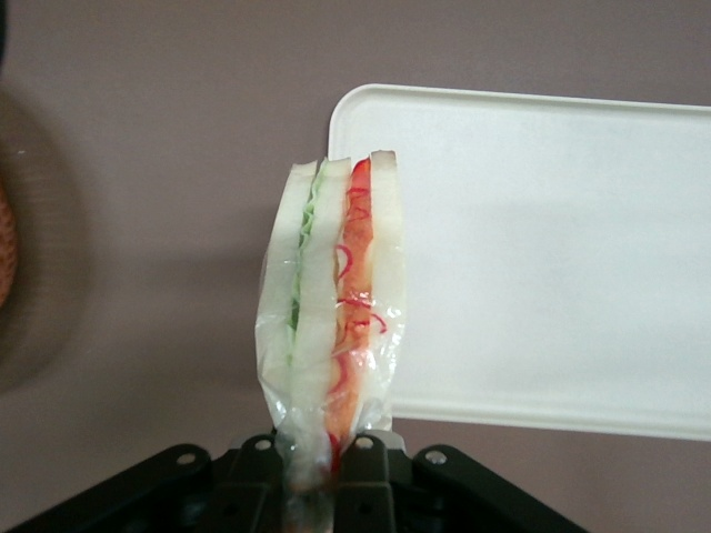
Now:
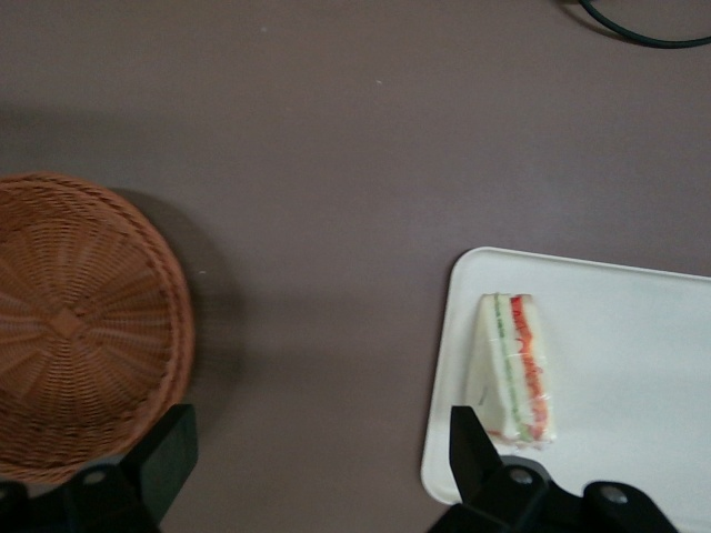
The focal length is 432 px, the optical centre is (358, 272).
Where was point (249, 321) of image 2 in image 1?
[89, 213]
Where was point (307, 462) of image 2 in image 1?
[184, 377]
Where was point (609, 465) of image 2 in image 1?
[541, 355]
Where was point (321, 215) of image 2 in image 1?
[159, 66]
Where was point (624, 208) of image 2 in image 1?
[552, 22]
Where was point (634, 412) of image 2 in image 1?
[570, 289]
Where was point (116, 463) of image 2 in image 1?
on the gripper
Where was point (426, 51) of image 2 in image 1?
out of view
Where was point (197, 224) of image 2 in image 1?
out of view
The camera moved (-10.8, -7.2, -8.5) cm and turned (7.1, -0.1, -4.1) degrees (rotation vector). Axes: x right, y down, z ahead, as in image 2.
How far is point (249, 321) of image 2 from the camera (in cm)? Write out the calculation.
In image 1: (89, 213)
Lens distortion: small
Without the rotation = (89, 213) rotated by (-7.1, 0.1, 4.1) degrees = (96, 248)
Parallax in x = 96 − 249 = -153 px
Pixels from centre = 96 − 358 = -262 px
Depth = (focal length × move right − pixels from centre × move ahead) / parallax = (432 × (-10.8) − (-262) × (-8.5)) / (-153) = (-4665.6 − 2227) / (-153) = -6892.6 / (-153) = 45.0 cm
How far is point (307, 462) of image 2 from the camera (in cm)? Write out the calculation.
In image 1: (184, 377)
Lens distortion: small
Without the rotation = (184, 377) rotated by (-7.1, 0.1, 4.1) degrees = (169, 422)
Parallax in x = 169 − 307 = -138 px
Pixels from centre = 169 − 358 = -189 px
Depth = (focal length × move right − pixels from centre × move ahead) / parallax = (432 × (-10.8) − (-189) × (-8.5)) / (-138) = (-4665.6 − 1606.5) / (-138) = -6272.1 / (-138) = 45.5 cm
